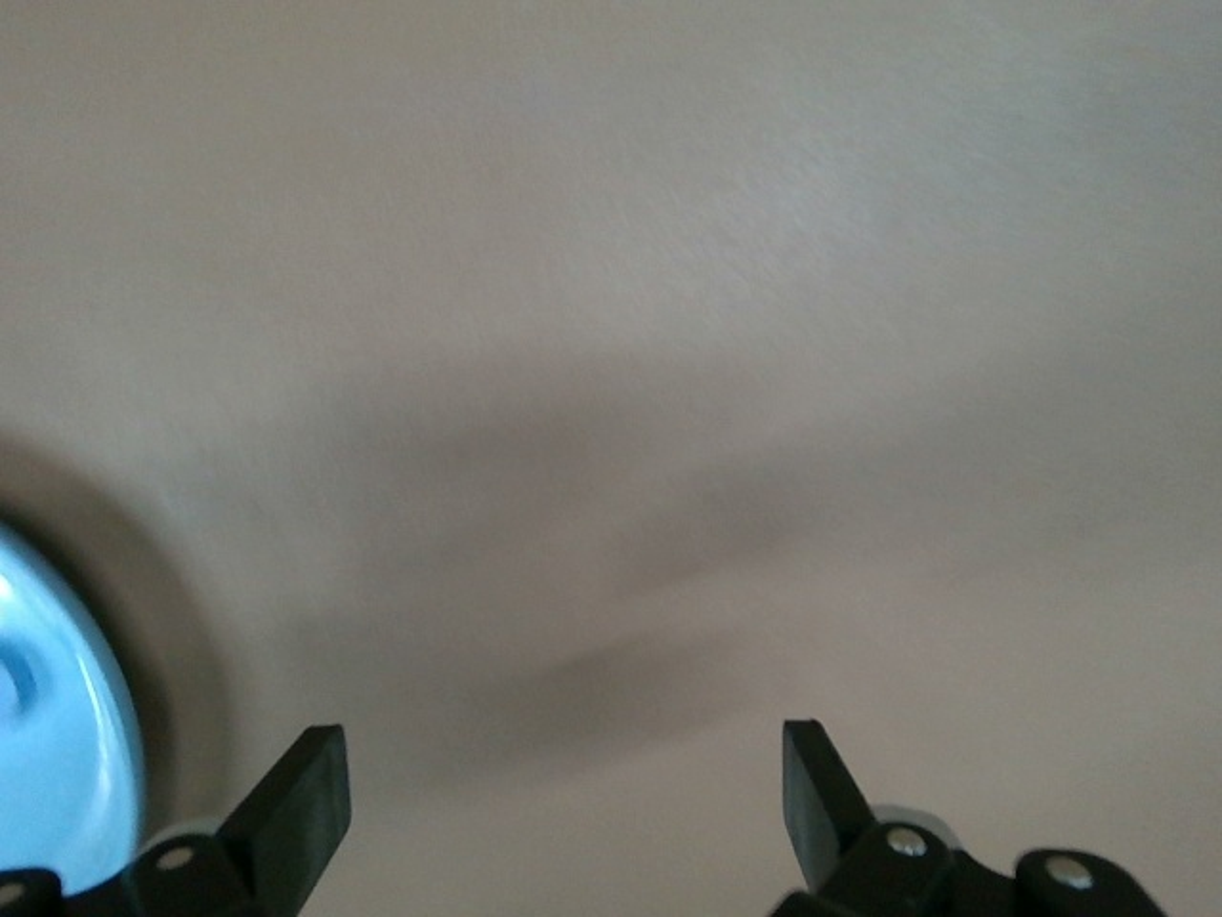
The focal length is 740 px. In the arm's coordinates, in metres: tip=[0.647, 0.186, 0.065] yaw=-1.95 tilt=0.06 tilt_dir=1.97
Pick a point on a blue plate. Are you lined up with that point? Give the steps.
Blue plate: pixel (69, 734)
Where the gripper would land: (589, 616)
Error right in the picture ≈ -0.169 m
Error up in the picture ≈ -0.038 m
Picture right, in the arm's axes = (cos(yaw), sin(yaw)) = (cos(-1.95), sin(-1.95)) = (-0.370, -0.929)
Picture up, in the arm's axes = (-sin(yaw), cos(yaw)) = (0.929, -0.370)
Move = error right * picture right + error up * picture up = -0.169 * (-0.370, -0.929) + (-0.038) * (0.929, -0.370) = (0.027, 0.171) m
Target = tip + move = (0.647, 0.186) + (0.027, 0.171) = (0.674, 0.357) m
Length of the move = sqrt(0.027^2 + 0.171^2) = 0.173 m
Lined up (within 0.02 m)? 0.173 >= 0.02, so no
